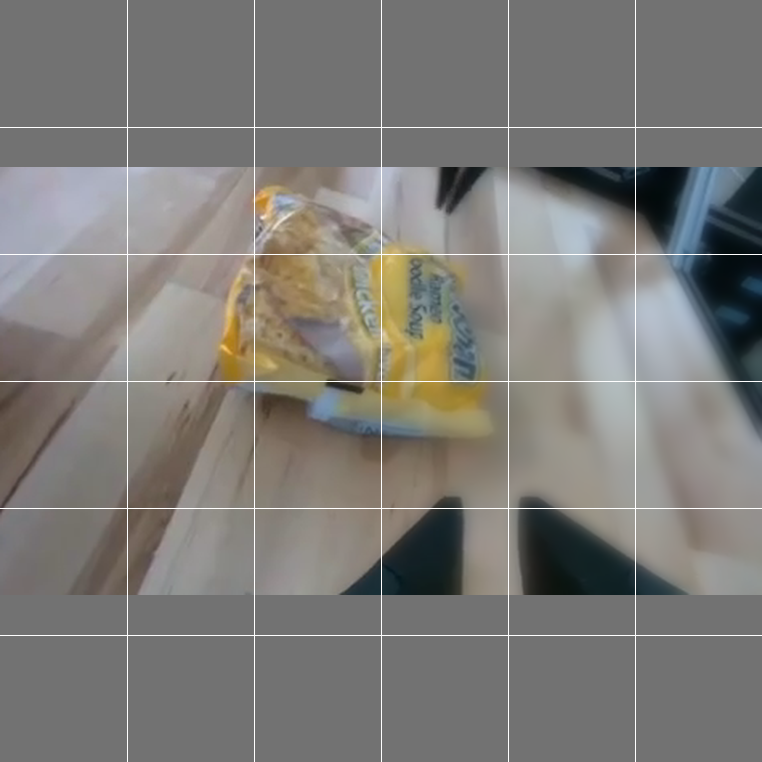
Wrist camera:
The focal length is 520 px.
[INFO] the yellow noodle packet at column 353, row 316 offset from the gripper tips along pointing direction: 109 millimeters.
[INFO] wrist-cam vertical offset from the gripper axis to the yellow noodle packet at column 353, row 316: Up: 29 millimeters.
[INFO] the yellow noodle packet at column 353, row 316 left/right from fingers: Left: 48 millimeters.
